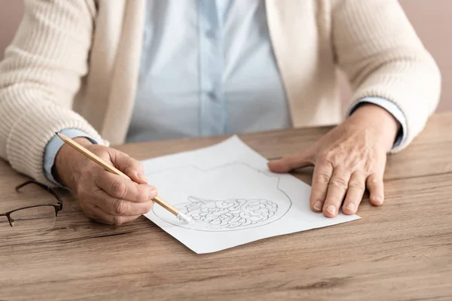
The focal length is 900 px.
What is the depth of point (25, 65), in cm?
122.0
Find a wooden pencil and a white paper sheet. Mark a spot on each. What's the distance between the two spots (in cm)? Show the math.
Wooden pencil: at (120, 173), depth ≈ 95.9 cm
White paper sheet: at (230, 198), depth ≈ 102.0 cm
Difference across the image ≈ 12.2 cm
Depth difference = 102.0 - 95.9 = 6.1 cm
Total distance = √(difference across the image² + depth difference²) = √(12.2² + 6.1²) = 13.6 cm
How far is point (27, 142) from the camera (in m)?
1.102
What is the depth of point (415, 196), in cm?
100.6
